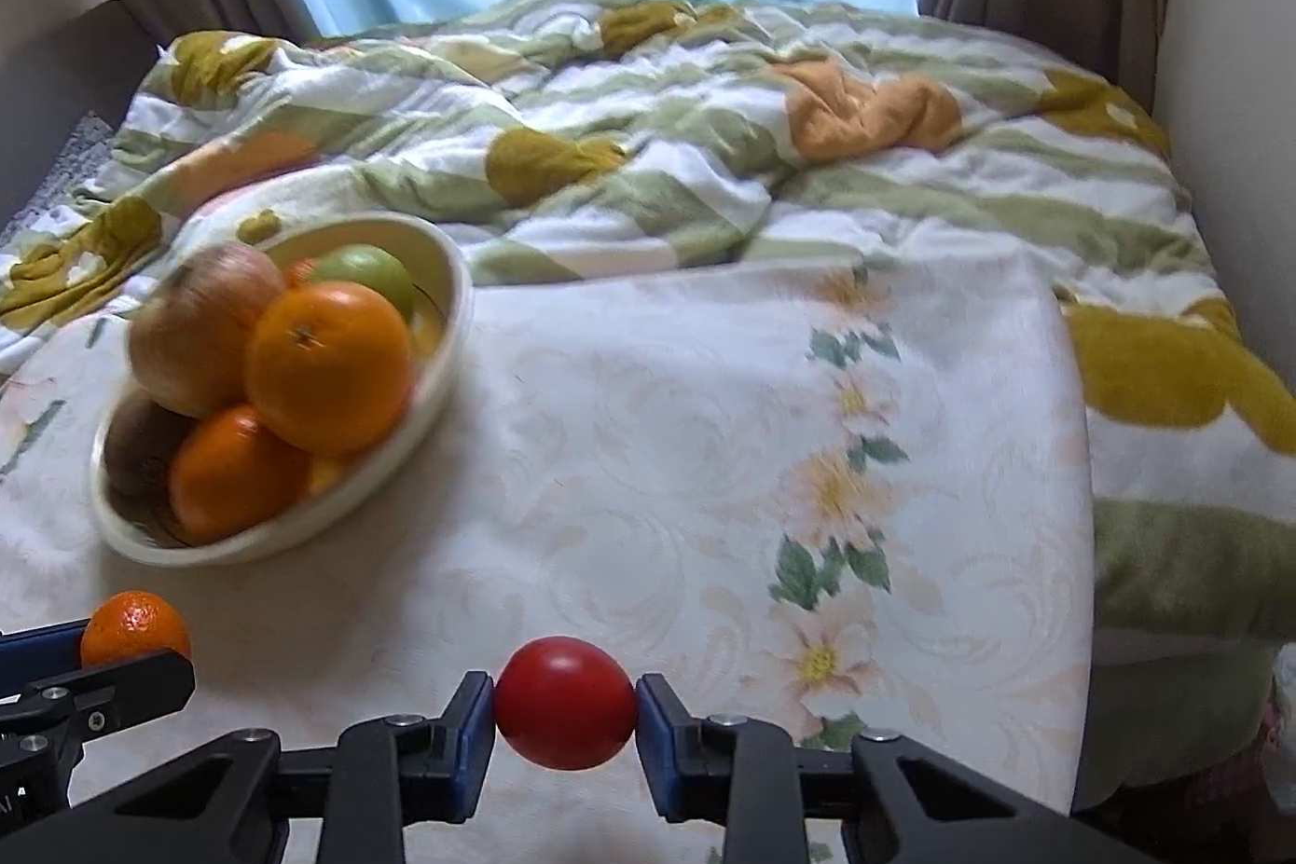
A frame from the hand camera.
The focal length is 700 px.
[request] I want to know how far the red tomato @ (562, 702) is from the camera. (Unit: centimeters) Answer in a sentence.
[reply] In camera coordinates, the red tomato @ (562, 702) has a depth of 12.5 cm.
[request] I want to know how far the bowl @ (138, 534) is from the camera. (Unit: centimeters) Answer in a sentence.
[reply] In camera coordinates, the bowl @ (138, 534) has a depth of 24.4 cm.
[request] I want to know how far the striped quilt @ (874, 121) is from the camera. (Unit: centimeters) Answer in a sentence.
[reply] In camera coordinates, the striped quilt @ (874, 121) has a depth of 57.4 cm.
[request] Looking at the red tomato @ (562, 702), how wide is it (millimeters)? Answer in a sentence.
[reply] The width across the red tomato @ (562, 702) works out to 27 mm.
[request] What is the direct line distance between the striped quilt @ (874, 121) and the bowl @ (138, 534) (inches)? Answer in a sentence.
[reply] In the real scene, the striped quilt @ (874, 121) and the bowl @ (138, 534) are separated by 28.6 in, point to point.
